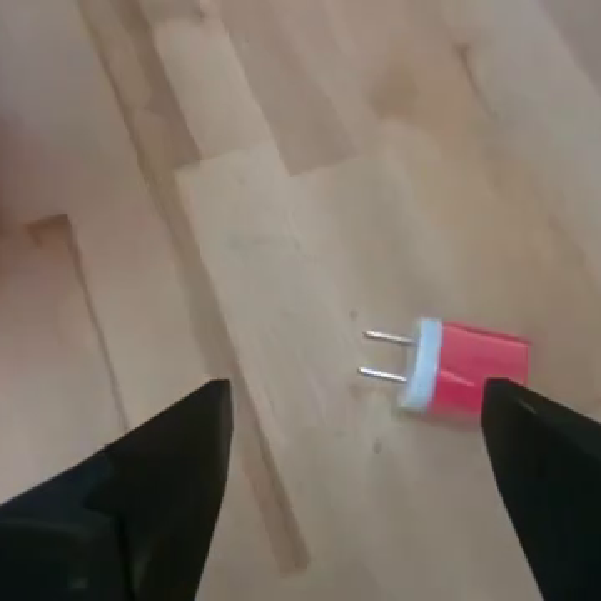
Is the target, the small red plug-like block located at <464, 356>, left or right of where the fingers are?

right

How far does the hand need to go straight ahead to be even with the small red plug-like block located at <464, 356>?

around 2.3 inches

